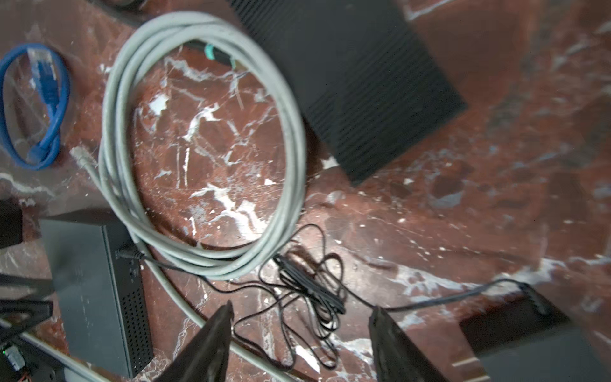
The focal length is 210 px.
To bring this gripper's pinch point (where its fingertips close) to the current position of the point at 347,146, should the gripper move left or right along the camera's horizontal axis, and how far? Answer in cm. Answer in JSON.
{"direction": "right", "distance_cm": 2.9}

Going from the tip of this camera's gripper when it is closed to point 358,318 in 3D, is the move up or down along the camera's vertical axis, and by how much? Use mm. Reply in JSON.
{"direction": "down", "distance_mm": 41}

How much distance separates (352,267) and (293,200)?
0.07 m

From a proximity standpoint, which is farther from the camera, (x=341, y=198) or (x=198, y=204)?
(x=198, y=204)

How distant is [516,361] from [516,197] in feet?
0.28

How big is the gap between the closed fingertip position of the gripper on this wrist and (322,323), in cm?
9.6

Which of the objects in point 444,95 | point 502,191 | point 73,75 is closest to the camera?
point 444,95

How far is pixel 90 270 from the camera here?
21.9 cm

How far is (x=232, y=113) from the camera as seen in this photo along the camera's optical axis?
6.64 inches

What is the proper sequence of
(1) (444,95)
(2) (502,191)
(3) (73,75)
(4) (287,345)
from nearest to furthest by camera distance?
(1) (444,95) < (2) (502,191) < (4) (287,345) < (3) (73,75)

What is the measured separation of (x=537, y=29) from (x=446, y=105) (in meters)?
0.06

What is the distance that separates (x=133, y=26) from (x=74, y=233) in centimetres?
19.2

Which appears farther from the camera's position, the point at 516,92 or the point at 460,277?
the point at 460,277

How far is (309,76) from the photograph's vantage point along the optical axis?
122mm

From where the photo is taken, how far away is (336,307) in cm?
16.2

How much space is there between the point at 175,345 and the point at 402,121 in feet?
0.98

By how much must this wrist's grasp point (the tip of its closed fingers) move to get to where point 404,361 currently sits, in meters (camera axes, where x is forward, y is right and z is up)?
(-0.031, 0.033, 0.004)

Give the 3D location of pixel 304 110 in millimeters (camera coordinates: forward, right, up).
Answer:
(126, 4, 45)

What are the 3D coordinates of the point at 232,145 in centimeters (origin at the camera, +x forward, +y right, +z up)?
(17.3, -5.3, 3.5)

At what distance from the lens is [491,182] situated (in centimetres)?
12.7

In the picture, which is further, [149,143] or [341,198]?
[149,143]

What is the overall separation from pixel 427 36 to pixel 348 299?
0.560 ft

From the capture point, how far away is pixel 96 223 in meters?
0.21

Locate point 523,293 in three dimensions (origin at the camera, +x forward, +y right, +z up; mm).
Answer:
(132, 138, -58)

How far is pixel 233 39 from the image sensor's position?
124 millimetres

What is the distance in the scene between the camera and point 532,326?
0.390 feet

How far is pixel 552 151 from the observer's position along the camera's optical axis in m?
0.12
